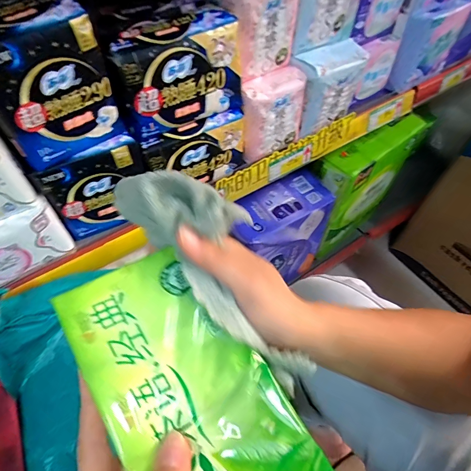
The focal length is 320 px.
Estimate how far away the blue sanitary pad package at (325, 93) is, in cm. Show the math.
Edge pixels: (352, 39), (300, 137)
Actual span ≈ 16.4 cm
Apparent span = sqrt((352 - 300)^2 + (137 - 39)^2) = 111 px
Distance = focal length * actual span / apparent span = 320 * 16.4 / 111 = 47.3 cm
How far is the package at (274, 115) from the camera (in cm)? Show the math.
Edge pixels: (297, 68), (247, 163)
Actual span ≈ 15.2 cm
Apparent span = sqrt((297 - 247)^2 + (163 - 68)^2) = 107 px
Distance = focal length * actual span / apparent span = 320 * 15.2 / 107 = 45.5 cm
